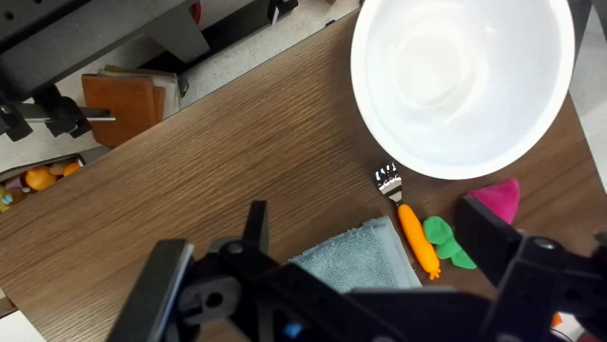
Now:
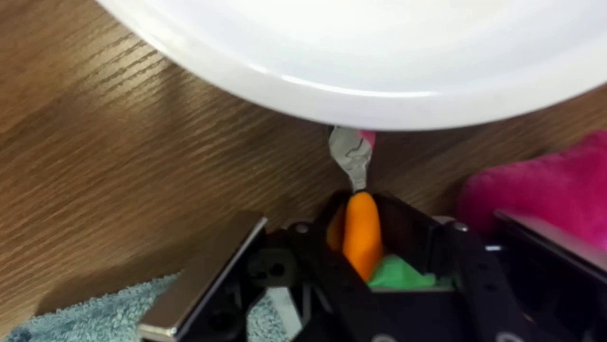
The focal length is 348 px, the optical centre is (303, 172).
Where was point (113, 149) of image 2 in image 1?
[318, 187]
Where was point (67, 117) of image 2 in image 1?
[300, 173]
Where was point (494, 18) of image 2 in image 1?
[476, 143]
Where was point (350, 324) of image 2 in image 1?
on the gripper
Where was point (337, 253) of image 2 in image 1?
on the gripper
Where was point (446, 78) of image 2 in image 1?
[467, 165]
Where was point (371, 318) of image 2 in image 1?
on the gripper
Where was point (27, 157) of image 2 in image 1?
[279, 192]
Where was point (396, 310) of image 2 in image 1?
on the gripper
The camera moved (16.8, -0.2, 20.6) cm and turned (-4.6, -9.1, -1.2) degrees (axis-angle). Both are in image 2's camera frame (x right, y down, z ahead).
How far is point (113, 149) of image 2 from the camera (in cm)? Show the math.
Same point in image 1: (318, 187)
Lens distortion: small
Without the rotation = (318, 187) rotated by (4.6, 9.1, 1.2) degrees = (374, 160)
Disparity in x = 374 − 113 = 261 px
Pixels from centre = 374 − 303 = 71 px
Depth = (focal length × move right − pixels from centre × move ahead) ÷ disparity = (348 × 16.8 − 71 × 20.6) ÷ 261 = (5846.4 − 1462.6) ÷ 261 = 4383.8 ÷ 261 = 16.8 cm
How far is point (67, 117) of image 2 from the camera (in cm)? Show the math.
Same point in image 1: (300, 173)
Lens distortion: small
Without the rotation = (300, 173) rotated by (4.6, 9.1, 1.2) degrees = (356, 145)
Disparity in x = 356 − 67 = 289 px
Pixels from centre = 356 − 303 = 53 px
Depth = (focal length × move right − pixels from centre × move ahead) ÷ disparity = (348 × 16.8 − 53 × 20.6) ÷ 289 = (5846.4 − 1091.8) ÷ 289 = 4754.6 ÷ 289 = 16.5 cm
